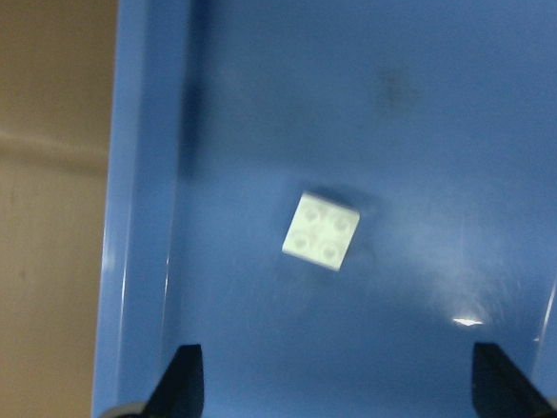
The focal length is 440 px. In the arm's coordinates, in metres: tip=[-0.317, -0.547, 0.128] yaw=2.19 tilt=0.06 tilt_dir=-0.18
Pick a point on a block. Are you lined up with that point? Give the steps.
Block: at (322, 230)
Spot straight below the gripper: (333, 258)
Error right in the picture ≈ -0.006 m
Error up in the picture ≈ 0.017 m
Picture right, in the arm's axes = (cos(yaw), sin(yaw)) = (cos(2.19), sin(2.19)) = (-0.580, 0.814)
Picture up, in the arm's axes = (-sin(yaw), cos(yaw)) = (-0.814, -0.580)
Move = error right × picture right + error up × picture up = -0.006 × (-0.580, 0.814) + 0.017 × (-0.814, -0.580) = (-0.010, -0.015) m
Goal = tip + move = (-0.317, -0.547) + (-0.010, -0.015) = (-0.327, -0.562) m
Length of the move = √((-0.010)² + (-0.015)²) = 0.018 m
Lined up (within 0.02 m)? 0.018 < 0.02, so yes
